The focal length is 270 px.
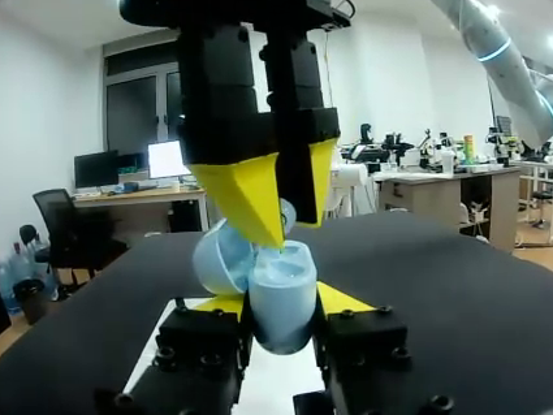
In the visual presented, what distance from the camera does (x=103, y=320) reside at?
25.9 cm

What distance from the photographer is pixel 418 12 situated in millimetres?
2223

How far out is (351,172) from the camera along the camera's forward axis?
1.17 m

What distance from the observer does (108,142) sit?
8.704ft

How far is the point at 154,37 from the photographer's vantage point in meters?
2.43

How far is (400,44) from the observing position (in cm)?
235.2

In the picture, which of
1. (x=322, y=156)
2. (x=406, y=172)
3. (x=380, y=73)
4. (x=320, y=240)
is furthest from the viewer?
(x=380, y=73)

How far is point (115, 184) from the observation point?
2.24m

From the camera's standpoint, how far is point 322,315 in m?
0.09

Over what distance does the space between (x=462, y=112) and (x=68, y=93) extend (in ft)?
14.74

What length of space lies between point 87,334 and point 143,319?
73mm

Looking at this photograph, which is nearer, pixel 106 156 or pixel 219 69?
pixel 219 69

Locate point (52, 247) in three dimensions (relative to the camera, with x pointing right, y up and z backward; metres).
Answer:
(-1.436, -0.302, -1.316)

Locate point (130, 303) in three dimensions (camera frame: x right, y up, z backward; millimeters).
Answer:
(-188, -129, -305)

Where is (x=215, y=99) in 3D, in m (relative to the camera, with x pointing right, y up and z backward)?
(-0.017, 0.029, -0.069)

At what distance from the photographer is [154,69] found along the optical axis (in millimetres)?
2559

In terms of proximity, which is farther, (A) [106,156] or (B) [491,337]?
(A) [106,156]

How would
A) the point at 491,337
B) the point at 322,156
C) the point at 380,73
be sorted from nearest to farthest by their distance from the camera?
the point at 322,156
the point at 491,337
the point at 380,73

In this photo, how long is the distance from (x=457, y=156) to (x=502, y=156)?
0.44 m

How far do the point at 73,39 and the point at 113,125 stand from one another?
117.7 centimetres

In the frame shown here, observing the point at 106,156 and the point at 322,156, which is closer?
the point at 322,156

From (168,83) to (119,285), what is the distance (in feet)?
9.25

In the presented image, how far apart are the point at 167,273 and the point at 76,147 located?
2851 millimetres
